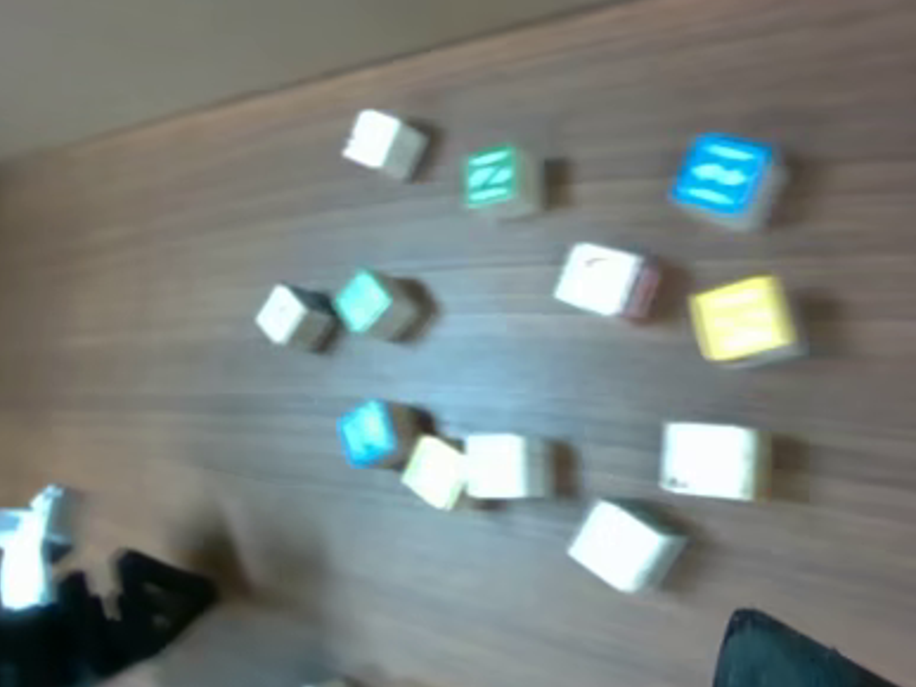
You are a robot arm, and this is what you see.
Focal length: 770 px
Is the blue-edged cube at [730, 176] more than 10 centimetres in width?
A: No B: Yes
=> A
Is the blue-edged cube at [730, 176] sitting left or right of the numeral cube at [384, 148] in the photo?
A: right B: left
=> A
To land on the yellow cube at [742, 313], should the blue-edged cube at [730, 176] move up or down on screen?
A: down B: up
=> A
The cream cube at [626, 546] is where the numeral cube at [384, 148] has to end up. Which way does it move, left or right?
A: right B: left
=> A
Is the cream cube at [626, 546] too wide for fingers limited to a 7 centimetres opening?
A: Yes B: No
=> B
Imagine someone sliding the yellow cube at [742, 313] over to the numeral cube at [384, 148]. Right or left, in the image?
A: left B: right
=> A
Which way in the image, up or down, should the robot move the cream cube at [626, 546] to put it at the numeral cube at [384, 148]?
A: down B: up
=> B
